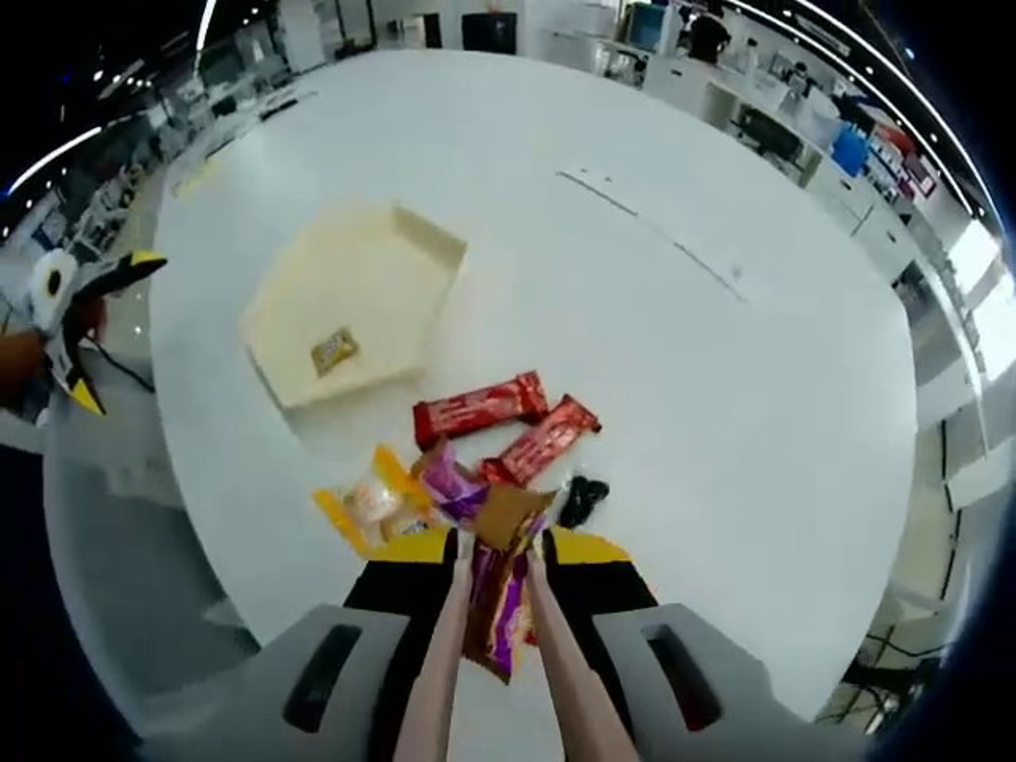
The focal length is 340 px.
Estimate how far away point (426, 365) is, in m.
0.26
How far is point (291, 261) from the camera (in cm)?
28.0
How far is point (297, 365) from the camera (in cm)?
25.4
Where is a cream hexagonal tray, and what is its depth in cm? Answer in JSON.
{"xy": [372, 270], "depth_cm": 29.6}
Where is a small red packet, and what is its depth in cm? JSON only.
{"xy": [513, 400], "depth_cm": 23.9}
